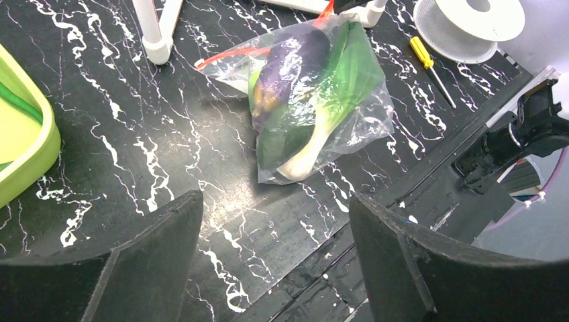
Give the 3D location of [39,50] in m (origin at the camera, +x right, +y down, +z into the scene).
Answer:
(-0.376, -0.177, 0.448)

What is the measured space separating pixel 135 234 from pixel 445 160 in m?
0.531

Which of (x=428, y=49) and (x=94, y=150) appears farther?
(x=428, y=49)

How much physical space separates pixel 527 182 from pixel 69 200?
2.405ft

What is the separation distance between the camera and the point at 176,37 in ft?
1.638

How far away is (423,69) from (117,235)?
2.041 ft

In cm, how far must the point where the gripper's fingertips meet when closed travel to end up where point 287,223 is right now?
27.5

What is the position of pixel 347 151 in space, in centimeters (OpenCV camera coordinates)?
(9.9, -1.8, 42.1)

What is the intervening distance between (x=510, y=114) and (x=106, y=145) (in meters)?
0.708

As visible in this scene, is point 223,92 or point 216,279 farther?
point 223,92

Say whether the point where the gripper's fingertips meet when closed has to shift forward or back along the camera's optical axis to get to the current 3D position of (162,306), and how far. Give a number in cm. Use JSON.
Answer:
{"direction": "back", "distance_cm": 4.9}

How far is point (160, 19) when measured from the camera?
481 mm

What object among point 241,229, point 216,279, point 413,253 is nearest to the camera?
point 413,253

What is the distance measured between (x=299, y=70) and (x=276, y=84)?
0.037 m

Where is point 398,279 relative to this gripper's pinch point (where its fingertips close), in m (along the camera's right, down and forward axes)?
(0.039, 0.018, -0.060)

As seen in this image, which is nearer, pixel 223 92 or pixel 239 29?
pixel 223 92

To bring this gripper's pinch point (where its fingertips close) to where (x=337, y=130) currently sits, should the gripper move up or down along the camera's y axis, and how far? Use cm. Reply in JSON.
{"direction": "up", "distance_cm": 6.3}

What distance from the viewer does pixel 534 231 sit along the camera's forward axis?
0.479 m

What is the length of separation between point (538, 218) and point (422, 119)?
10.05 inches

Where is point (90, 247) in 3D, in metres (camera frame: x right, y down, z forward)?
(-0.051, 0.023, 0.078)

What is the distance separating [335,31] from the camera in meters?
0.418

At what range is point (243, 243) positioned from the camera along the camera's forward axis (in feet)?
1.301

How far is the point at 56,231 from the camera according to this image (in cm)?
36.3

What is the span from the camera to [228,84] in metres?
0.482

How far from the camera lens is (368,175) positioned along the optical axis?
46.5cm

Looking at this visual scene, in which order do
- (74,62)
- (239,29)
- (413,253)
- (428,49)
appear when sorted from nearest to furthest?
(413,253), (74,62), (239,29), (428,49)

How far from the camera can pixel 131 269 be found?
0.261 feet
